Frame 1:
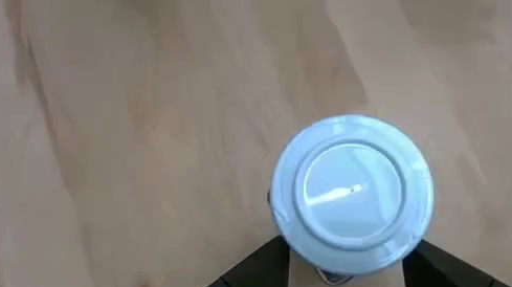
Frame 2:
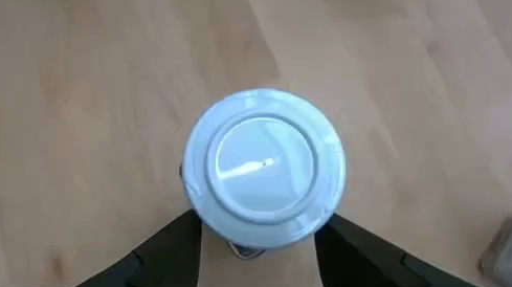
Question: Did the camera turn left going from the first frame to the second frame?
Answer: No.

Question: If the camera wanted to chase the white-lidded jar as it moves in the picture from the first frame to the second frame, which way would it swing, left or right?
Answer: Left.

